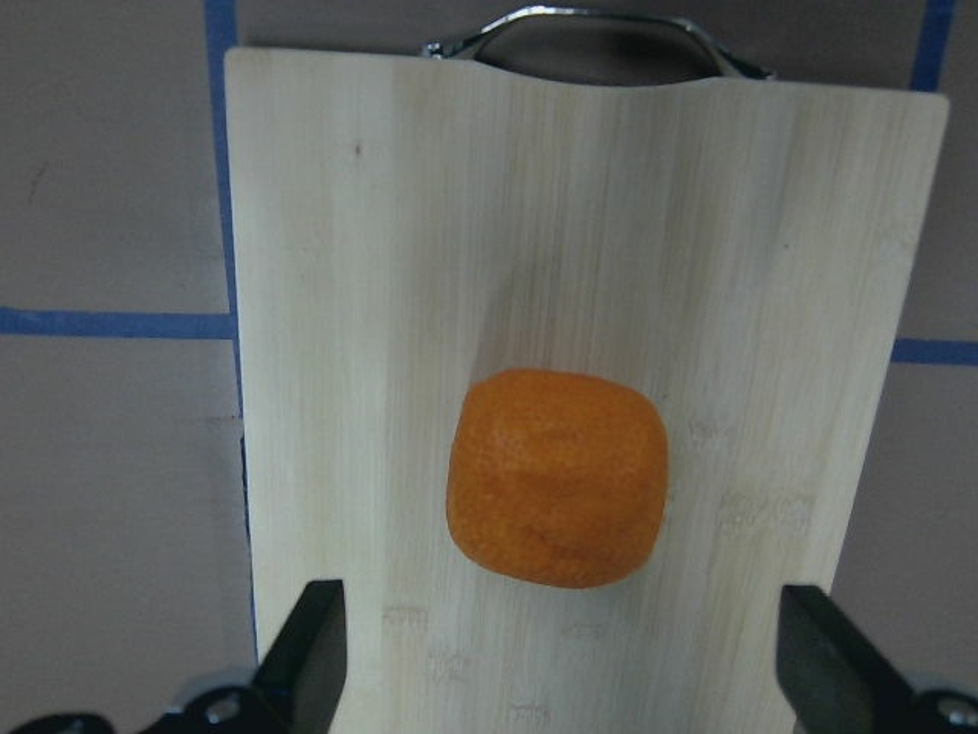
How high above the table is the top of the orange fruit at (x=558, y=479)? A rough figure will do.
0.08 meters

